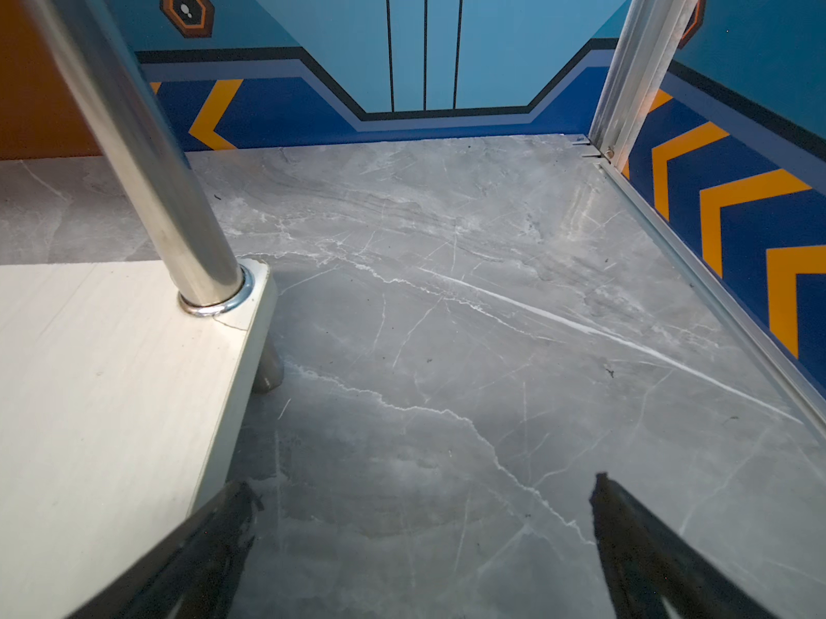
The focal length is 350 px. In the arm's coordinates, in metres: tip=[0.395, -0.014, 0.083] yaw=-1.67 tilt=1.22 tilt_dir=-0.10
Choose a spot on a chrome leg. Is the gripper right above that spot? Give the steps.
Chrome leg: at (268, 379)
Spot straight below the gripper: (417, 551)
Gap right in the image ≈ -0.079 m
Gap up in the image ≈ 0.071 m
Image right, in the arm's axes = (cos(yaw), sin(yaw)) = (cos(-1.67), sin(-1.67)) = (-0.099, -0.995)
Image up, in the arm's axes = (-sin(yaw), cos(yaw)) = (0.995, -0.099)
Move = gap right * image right + gap up * image up = -0.079 * (-0.099, -0.995) + 0.071 * (0.995, -0.099) = (0.078, 0.072) m
New position = tip + move = (0.395, -0.014) + (0.078, 0.072) = (0.473, 0.058) m
Distance to move = sqrt(0.078^2 + 0.072^2) = 0.106 m
Lined up (within 0.02 m)? 0.106 >= 0.02, so no
